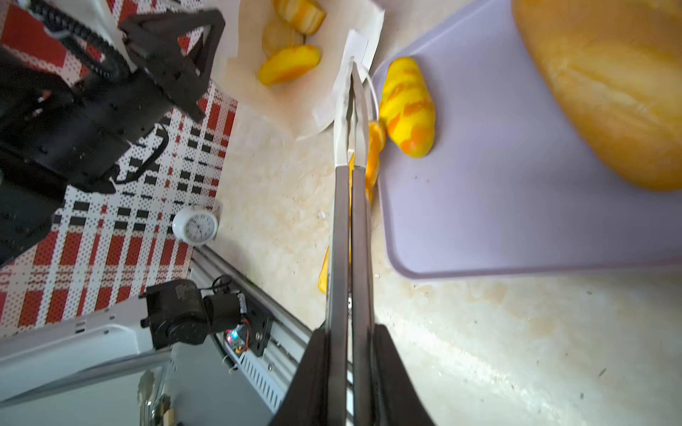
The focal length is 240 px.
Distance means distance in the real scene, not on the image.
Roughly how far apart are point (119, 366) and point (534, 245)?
86.7 centimetres

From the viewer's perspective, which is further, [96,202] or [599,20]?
[96,202]

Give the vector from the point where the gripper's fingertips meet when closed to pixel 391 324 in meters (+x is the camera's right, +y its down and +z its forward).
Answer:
(0.053, 0.072, 0.176)

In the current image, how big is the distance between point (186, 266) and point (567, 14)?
0.833 m

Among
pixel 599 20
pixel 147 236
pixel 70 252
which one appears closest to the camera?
pixel 599 20

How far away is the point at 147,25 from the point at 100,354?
37.6 centimetres

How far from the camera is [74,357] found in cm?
29.9

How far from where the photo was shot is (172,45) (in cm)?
22.1

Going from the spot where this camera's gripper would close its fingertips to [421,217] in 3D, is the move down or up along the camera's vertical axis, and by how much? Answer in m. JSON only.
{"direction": "up", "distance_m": 0.041}

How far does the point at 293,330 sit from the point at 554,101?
1.325ft

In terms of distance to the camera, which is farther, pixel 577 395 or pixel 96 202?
pixel 96 202

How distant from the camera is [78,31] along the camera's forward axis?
0.547 ft

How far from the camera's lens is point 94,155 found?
0.212 meters

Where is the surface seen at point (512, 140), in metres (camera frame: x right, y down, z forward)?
(0.154, -0.059, 0.221)

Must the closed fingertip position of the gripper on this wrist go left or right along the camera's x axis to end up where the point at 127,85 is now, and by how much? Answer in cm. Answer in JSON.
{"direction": "left", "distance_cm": 19.0}

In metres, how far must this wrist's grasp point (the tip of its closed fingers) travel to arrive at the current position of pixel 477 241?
0.185

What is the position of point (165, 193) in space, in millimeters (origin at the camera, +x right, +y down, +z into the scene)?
(-458, -37, 606)

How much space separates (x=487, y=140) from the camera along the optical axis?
23.4cm

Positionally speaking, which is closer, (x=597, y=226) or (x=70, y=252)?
(x=597, y=226)

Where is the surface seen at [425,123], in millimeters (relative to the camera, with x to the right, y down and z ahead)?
(83, -83, 247)

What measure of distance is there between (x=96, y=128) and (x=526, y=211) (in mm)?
376

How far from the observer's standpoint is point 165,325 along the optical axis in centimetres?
34.0

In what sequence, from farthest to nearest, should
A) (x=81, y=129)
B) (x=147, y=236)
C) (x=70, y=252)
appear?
(x=147, y=236) > (x=70, y=252) > (x=81, y=129)

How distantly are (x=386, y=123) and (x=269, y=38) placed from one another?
30.5cm

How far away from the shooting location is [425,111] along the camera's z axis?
24.9 cm

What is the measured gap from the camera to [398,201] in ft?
0.935

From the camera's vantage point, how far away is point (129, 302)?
335mm
